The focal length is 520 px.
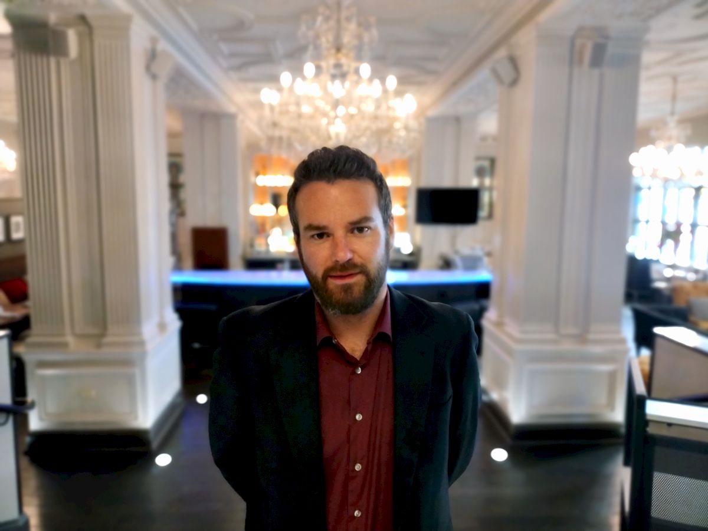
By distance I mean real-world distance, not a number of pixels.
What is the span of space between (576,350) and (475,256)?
495cm

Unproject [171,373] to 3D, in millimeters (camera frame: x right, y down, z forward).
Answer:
(-1709, 1008, 4879)

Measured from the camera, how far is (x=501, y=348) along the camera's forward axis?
475 centimetres

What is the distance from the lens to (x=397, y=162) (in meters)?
12.7

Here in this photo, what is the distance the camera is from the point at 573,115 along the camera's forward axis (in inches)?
164

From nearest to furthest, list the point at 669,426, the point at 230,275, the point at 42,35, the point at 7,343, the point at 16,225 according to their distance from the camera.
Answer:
the point at 669,426, the point at 7,343, the point at 42,35, the point at 230,275, the point at 16,225

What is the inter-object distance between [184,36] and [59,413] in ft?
12.2

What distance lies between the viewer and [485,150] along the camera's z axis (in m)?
14.9

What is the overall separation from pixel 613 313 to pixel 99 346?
4253mm

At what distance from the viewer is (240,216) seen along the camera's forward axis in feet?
31.1

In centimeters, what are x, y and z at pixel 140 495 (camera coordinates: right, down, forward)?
(-146, 158, 358)

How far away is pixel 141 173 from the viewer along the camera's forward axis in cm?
421

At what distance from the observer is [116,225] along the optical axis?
4.10 meters

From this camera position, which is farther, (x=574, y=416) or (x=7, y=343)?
(x=574, y=416)

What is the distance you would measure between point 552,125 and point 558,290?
4.44ft

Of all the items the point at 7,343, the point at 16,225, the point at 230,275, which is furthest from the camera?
the point at 16,225

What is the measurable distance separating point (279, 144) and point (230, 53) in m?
1.37

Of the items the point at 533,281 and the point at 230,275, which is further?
the point at 230,275

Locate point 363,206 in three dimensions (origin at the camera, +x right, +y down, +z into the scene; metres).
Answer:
(0.02, -0.14, 1.24)

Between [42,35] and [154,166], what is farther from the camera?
[154,166]

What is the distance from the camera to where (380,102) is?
18.5 ft

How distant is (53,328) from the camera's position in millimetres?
4145

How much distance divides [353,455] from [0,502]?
9.49ft
